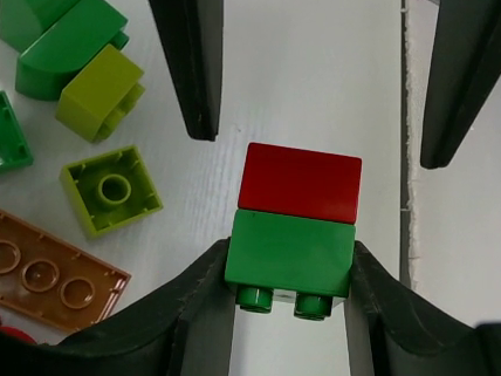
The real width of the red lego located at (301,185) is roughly 2 centimetres.
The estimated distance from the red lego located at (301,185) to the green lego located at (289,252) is 2 centimetres.
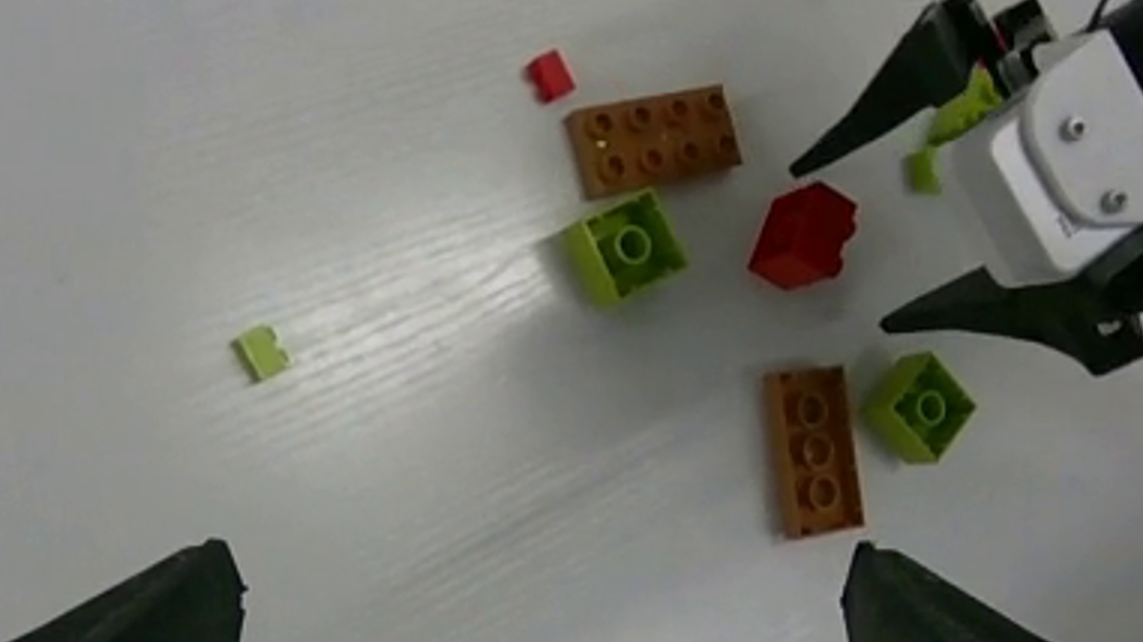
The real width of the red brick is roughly 3 centimetres.
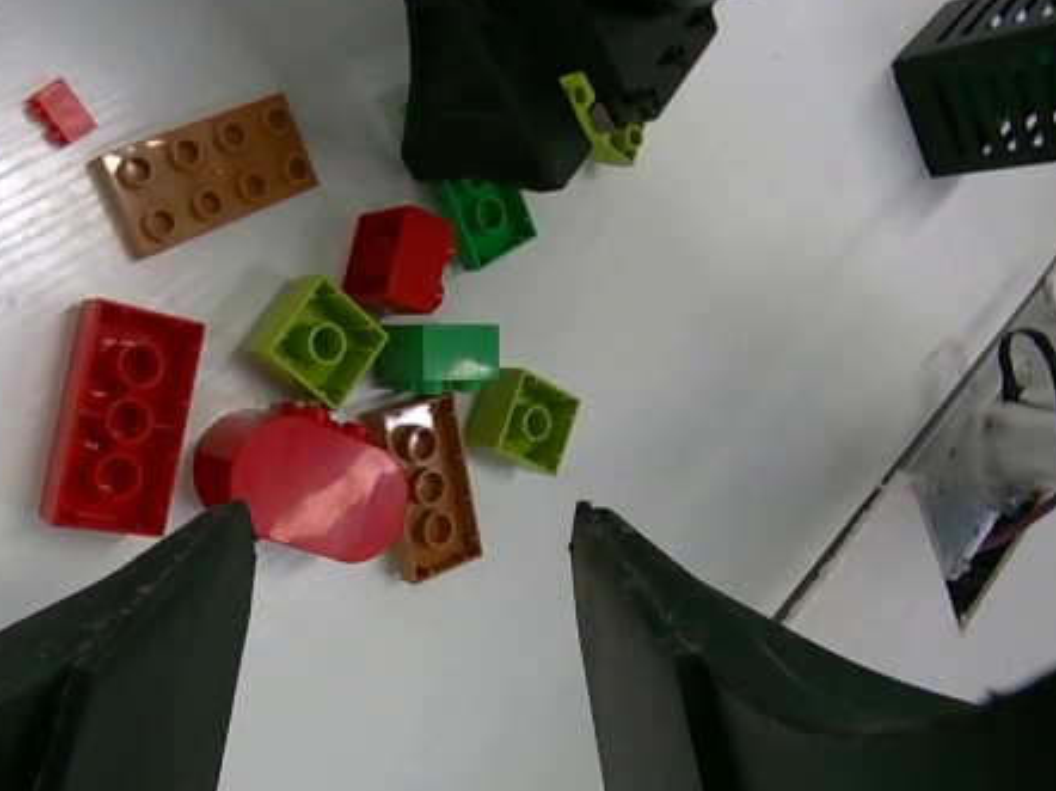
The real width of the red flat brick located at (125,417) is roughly 4 centimetres.
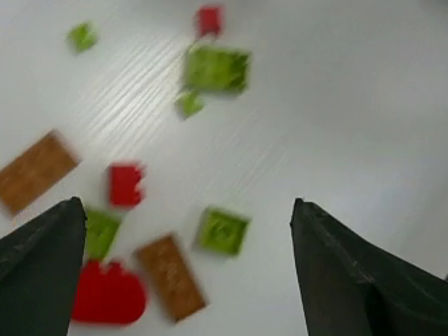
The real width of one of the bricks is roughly 2 centimetres.
